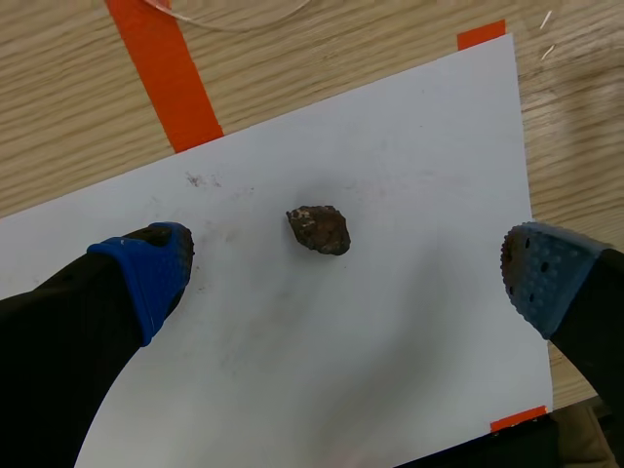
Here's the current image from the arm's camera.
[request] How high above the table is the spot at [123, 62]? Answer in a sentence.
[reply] It's 0.0 inches up.
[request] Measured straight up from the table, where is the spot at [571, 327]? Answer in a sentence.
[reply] Its height is 3.6 inches.
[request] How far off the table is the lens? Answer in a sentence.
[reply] The camera is at 6.1 inches.
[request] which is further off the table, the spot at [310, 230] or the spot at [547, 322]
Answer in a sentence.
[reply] The spot at [547, 322] is higher.
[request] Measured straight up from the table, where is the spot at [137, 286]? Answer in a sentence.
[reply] Its height is 2.8 inches.
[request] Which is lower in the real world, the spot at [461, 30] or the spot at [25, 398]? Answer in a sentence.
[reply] The spot at [461, 30] is lower.
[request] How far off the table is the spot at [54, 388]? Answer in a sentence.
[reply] Its height is 3.9 inches.
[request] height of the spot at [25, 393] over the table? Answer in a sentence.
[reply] Its height is 4.0 inches.
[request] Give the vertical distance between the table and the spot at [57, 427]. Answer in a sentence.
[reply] Its height is 3.9 inches.
